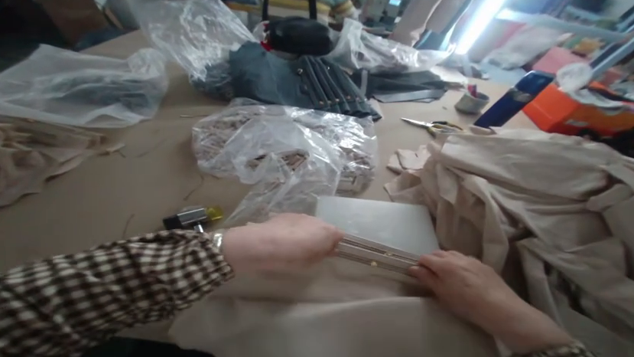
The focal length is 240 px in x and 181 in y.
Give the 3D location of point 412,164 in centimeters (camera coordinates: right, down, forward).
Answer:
(21.0, -4.0, 52.8)

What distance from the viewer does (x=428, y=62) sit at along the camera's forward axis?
909mm

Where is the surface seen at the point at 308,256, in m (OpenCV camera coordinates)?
(-0.008, 0.102, 0.225)

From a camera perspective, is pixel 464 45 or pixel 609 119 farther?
pixel 464 45

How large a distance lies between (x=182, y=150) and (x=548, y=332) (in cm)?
61.2

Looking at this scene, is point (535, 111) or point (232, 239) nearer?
point (232, 239)

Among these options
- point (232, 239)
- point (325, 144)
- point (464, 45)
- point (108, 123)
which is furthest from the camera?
point (464, 45)

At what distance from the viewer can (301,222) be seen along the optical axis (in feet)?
0.864

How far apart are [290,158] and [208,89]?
0.320 m

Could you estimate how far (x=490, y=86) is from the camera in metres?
1.030

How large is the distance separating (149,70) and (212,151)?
0.425 metres

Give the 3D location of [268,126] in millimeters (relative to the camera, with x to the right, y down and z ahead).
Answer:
(-65, -92, 337)

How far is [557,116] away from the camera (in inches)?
29.05

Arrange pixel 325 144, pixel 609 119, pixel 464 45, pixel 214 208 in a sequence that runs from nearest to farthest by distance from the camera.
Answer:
pixel 325 144 → pixel 214 208 → pixel 609 119 → pixel 464 45

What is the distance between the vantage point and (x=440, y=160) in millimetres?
446

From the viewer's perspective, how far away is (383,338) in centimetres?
22.7

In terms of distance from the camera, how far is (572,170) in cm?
35.6

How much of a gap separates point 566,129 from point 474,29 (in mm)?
612

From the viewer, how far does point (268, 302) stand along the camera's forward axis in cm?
26.2

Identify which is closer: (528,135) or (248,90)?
(528,135)

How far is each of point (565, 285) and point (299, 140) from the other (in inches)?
17.74

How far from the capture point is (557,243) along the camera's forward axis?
31.8cm

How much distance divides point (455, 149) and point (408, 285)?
0.319 metres
